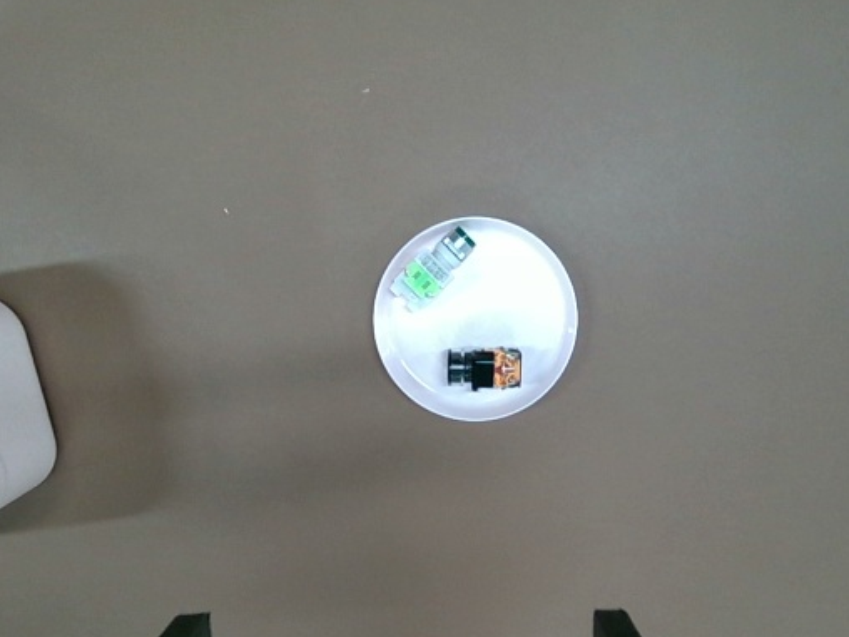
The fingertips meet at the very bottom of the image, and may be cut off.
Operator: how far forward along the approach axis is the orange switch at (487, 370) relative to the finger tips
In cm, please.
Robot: approx. 43.0 centimeters
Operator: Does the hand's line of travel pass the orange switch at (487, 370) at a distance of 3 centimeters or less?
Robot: no
